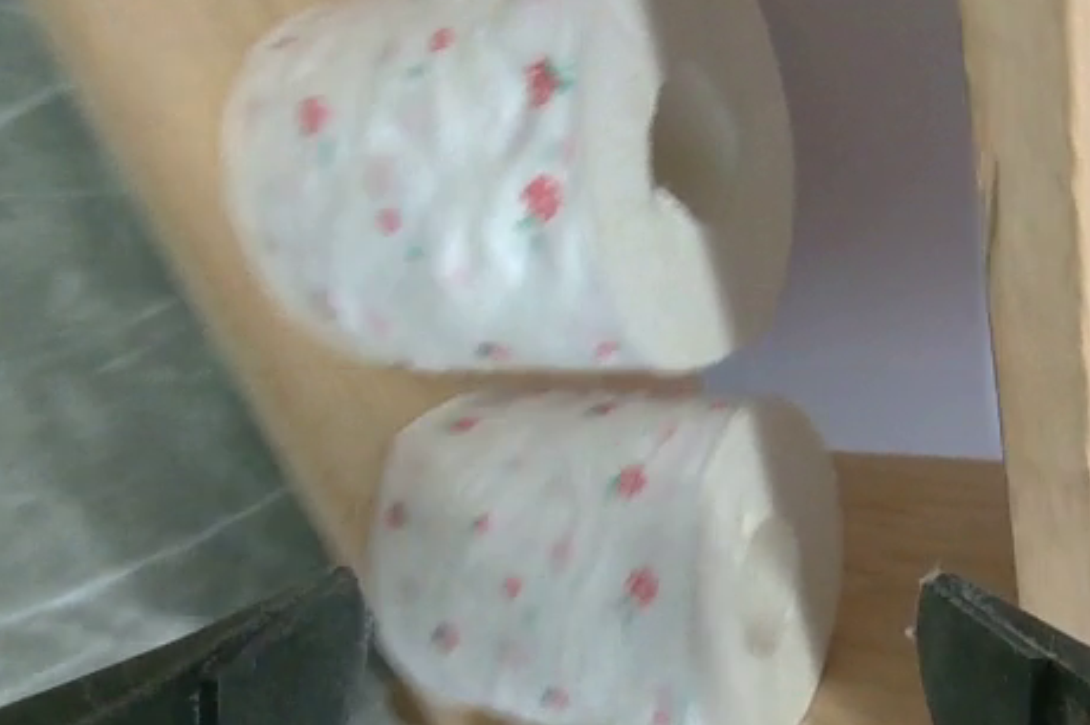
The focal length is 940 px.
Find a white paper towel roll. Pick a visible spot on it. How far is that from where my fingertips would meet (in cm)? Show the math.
Where the fingertips would meet: at (657, 581), depth ≈ 14.9 cm
White paper towel roll: at (520, 162), depth ≈ 19.6 cm
Ahead = object depth − fingertip depth = 19.6 − 14.9 = 4.7 cm
Right of the fingertips ≈ -3.0 cm
Down from the fingertips ≈ -8.3 cm
Distance = √(ahead² + right² + down²) = √(4.7² + (-3.0)² + (-8.3)²) = 10.0 cm
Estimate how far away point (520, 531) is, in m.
0.261
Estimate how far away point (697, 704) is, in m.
0.245
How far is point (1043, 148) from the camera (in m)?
0.127
